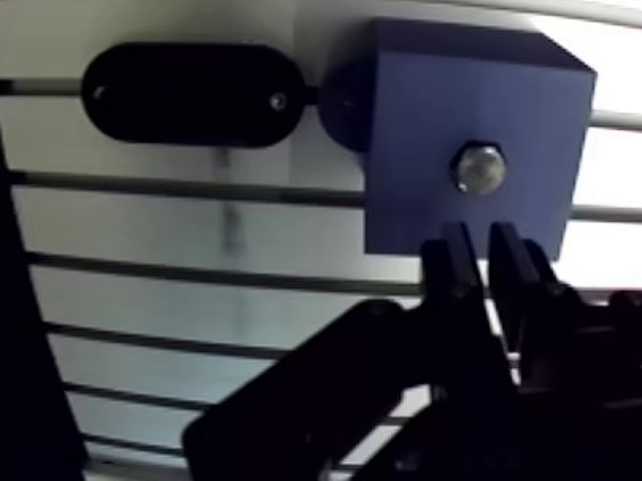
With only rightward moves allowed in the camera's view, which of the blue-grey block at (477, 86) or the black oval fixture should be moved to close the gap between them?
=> the black oval fixture
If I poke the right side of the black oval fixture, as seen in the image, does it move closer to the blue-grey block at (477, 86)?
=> no
